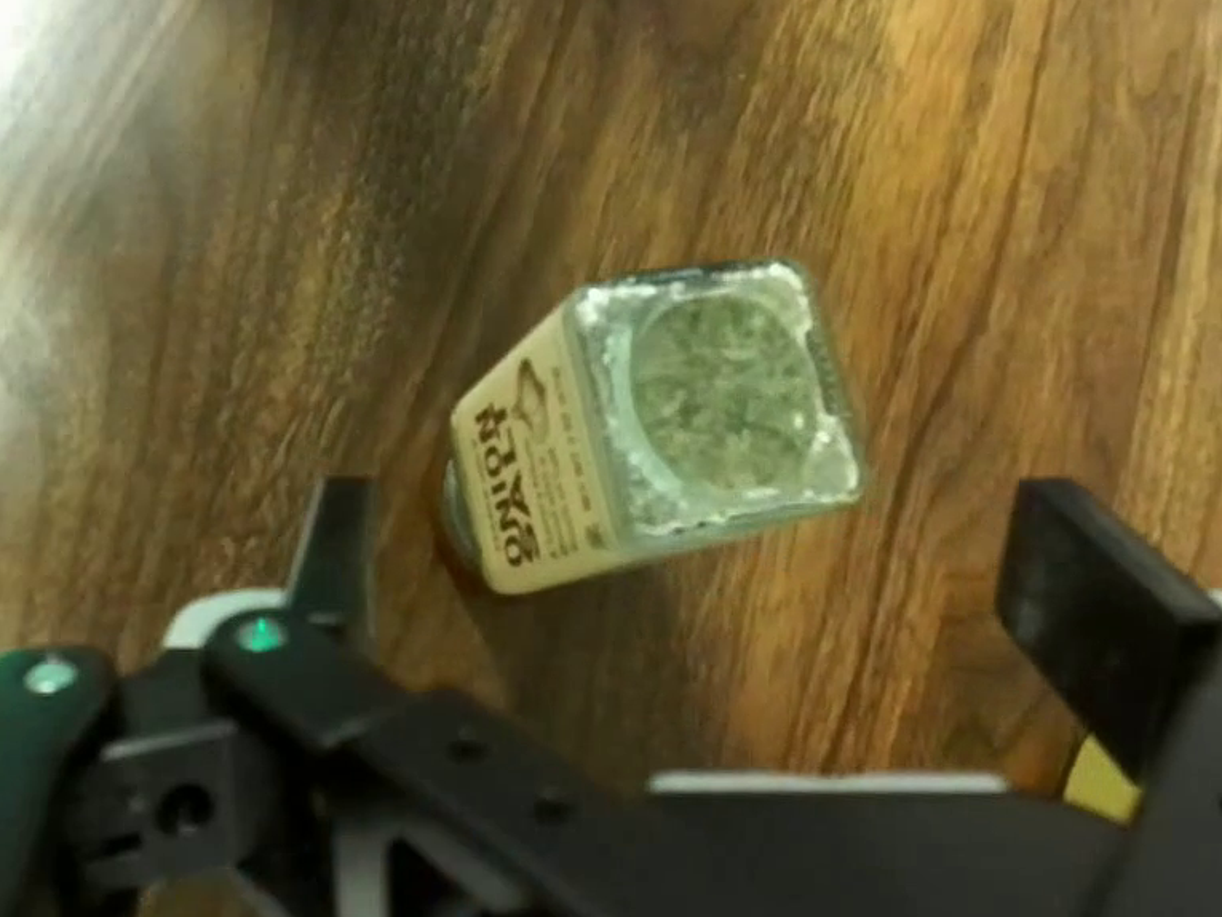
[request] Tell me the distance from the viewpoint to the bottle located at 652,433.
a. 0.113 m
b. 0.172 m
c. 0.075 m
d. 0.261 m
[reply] b
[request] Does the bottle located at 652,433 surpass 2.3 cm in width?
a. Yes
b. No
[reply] a
